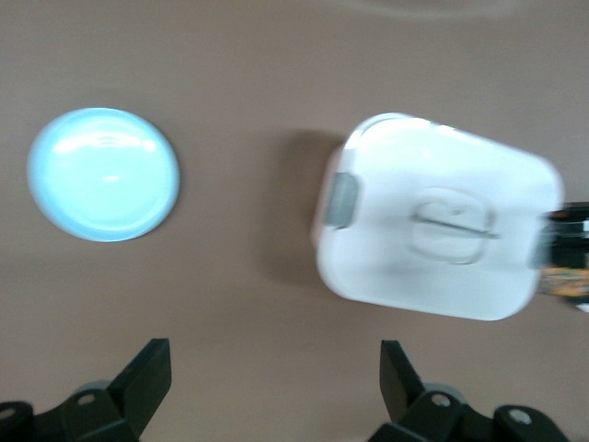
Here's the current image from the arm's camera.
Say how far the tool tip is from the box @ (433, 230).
368 mm

